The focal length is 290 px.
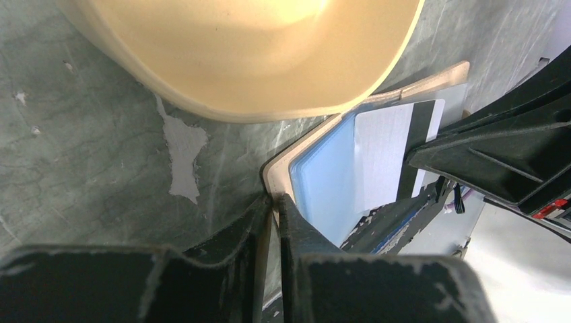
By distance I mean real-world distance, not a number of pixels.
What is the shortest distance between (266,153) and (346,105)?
5.8 cm

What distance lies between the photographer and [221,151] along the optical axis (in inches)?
4.75

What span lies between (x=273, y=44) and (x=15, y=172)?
0.09 m

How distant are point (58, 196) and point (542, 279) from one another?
1.19 meters

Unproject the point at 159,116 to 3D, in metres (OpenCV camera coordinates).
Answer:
(-0.042, -0.016, 0.098)

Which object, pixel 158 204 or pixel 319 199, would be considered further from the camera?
pixel 319 199

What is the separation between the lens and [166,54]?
0.285 ft

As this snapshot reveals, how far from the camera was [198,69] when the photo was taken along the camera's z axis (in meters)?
0.09

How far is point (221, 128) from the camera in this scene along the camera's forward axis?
0.12 metres

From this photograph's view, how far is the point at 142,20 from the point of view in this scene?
8.0 cm

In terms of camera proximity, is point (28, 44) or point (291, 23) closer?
point (28, 44)

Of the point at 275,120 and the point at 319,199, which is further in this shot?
the point at 319,199

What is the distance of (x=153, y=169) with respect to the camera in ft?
0.34

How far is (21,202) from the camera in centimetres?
8.1

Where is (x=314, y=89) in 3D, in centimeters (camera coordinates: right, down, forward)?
(1.0, -2.4, 9.5)

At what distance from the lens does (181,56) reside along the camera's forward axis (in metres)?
0.09

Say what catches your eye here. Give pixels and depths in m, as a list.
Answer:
- whitish-grey card [383, 152]: 0.189 m
- light blue card [324, 176]: 0.166 m

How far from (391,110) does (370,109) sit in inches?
0.51
